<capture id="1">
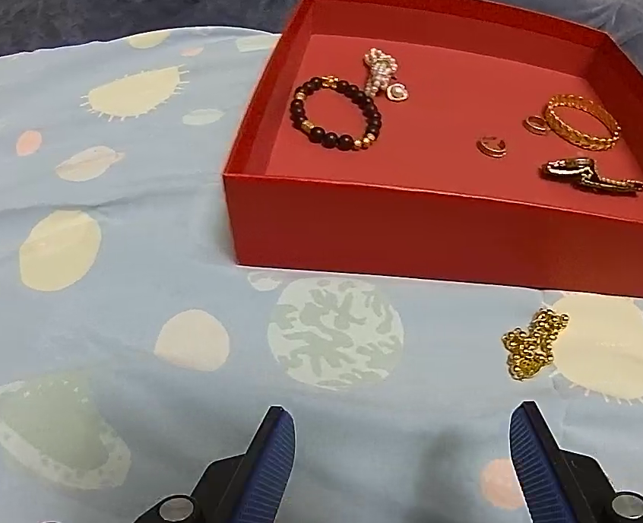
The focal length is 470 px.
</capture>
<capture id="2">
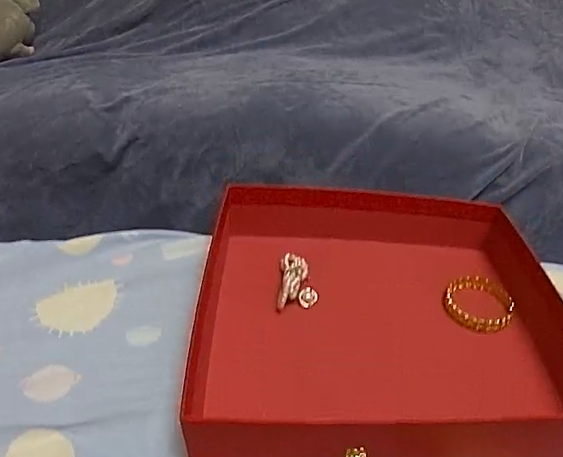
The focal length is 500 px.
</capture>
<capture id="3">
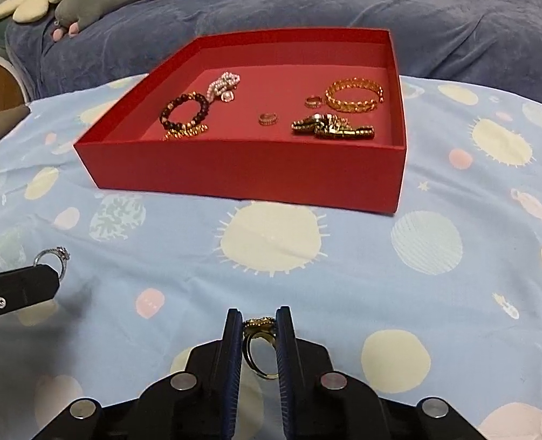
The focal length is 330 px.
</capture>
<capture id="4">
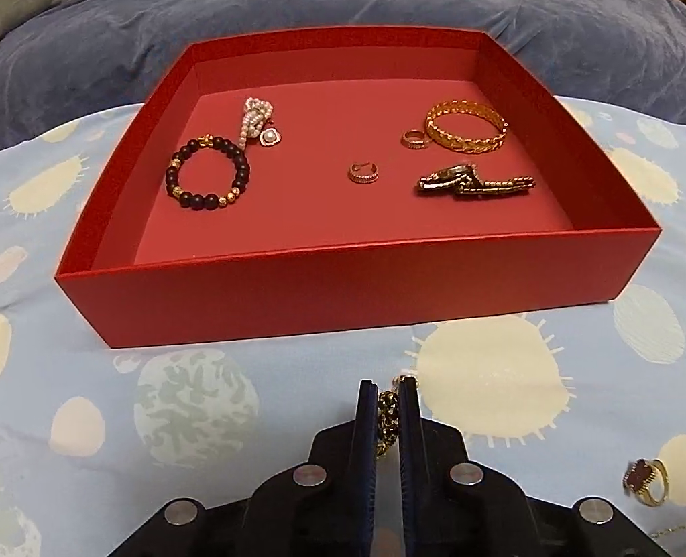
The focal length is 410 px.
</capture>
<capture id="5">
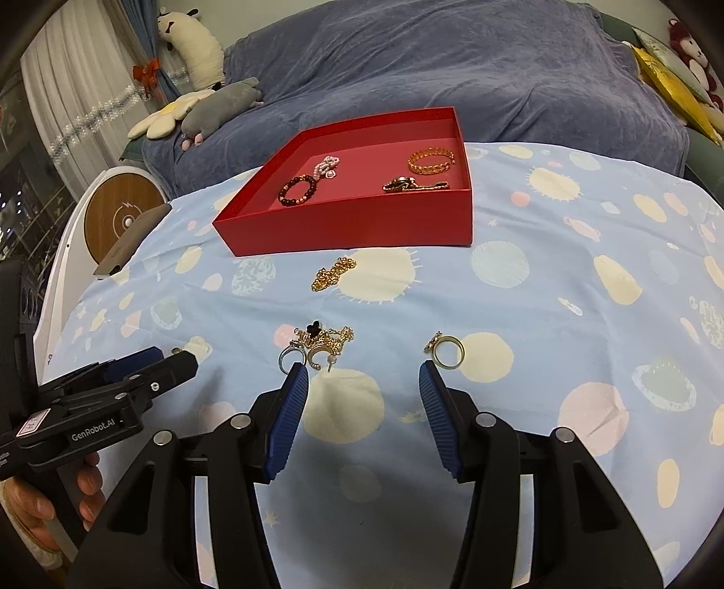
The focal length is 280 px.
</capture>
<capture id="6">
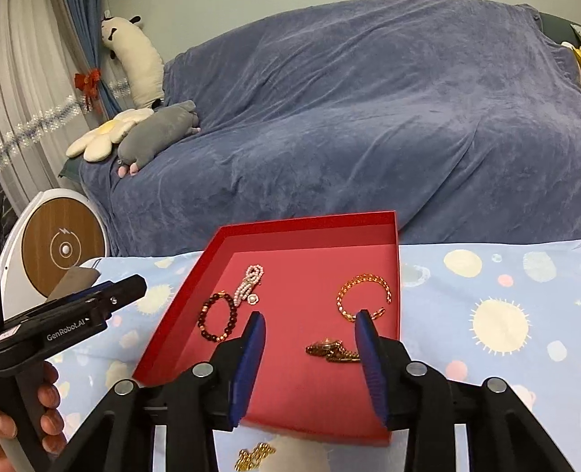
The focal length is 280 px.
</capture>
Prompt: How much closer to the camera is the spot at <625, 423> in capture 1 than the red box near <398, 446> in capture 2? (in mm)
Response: 68

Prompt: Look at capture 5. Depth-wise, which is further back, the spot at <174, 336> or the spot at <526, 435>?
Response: spot at <174, 336>

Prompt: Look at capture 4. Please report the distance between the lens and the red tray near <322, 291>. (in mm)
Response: 144

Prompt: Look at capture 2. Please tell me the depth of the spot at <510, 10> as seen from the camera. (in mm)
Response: 1156

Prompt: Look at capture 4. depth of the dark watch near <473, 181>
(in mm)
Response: 214

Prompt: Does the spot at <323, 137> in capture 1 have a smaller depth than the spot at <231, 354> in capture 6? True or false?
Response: false

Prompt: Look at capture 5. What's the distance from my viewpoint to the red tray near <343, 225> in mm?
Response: 216

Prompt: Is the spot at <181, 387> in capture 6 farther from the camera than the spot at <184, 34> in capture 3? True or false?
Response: false

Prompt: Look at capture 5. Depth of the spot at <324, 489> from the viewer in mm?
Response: 121

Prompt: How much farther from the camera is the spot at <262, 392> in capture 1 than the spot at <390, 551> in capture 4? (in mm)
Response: 47

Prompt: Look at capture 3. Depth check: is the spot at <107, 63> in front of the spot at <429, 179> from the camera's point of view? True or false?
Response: false

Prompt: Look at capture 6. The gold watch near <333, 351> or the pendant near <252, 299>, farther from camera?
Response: pendant

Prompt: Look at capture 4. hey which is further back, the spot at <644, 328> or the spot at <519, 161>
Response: spot at <519, 161>

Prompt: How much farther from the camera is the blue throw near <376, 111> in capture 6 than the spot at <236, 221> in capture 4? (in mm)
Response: 535

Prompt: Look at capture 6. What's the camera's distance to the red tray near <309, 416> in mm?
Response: 195

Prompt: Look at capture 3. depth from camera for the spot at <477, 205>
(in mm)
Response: 195

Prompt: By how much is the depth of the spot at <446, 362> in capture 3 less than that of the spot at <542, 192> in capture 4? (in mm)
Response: 86

